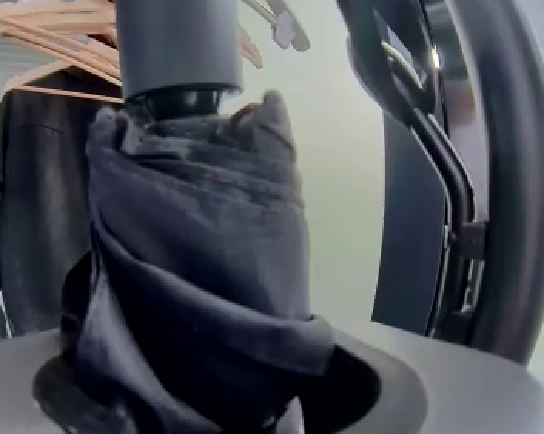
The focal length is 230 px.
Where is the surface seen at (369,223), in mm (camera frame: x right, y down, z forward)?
(166, 14, 395)

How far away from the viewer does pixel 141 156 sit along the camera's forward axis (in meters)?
0.064

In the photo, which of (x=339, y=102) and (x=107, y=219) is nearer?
(x=107, y=219)

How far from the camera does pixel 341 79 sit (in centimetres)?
38.3

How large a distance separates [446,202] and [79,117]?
73.2 centimetres

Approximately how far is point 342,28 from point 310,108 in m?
0.172

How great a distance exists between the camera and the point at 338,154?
16.24 inches

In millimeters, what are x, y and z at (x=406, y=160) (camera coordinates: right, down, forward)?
(170, -66, 274)

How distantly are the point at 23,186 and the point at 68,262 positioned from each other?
0.666ft

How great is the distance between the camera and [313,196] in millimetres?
455

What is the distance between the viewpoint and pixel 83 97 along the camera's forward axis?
0.378 meters

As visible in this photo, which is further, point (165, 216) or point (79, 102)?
point (79, 102)

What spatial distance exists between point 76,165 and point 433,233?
70.8cm

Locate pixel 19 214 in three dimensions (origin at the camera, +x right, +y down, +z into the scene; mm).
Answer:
(-542, 13, 330)

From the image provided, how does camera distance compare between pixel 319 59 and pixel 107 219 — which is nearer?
pixel 107 219

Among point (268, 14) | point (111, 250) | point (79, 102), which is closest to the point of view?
point (111, 250)

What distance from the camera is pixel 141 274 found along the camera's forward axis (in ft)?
0.214

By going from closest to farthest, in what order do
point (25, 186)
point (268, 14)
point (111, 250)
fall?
point (111, 250) < point (268, 14) < point (25, 186)

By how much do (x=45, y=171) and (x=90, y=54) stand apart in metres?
0.282

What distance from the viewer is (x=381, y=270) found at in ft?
1.002

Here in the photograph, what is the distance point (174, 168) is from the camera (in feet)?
0.215

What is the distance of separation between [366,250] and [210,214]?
388mm

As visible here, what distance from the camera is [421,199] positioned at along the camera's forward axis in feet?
0.882
